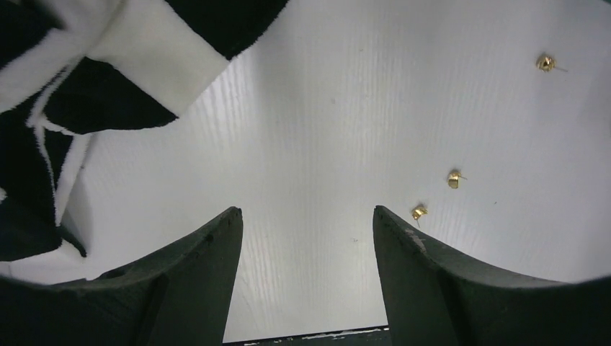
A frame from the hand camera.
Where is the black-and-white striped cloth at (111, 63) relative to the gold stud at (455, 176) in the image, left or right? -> left
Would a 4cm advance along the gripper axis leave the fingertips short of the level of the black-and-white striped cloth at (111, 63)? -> yes
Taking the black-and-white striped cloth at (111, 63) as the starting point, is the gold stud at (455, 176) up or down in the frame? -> down
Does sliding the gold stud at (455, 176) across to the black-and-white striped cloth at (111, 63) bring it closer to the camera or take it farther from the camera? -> closer
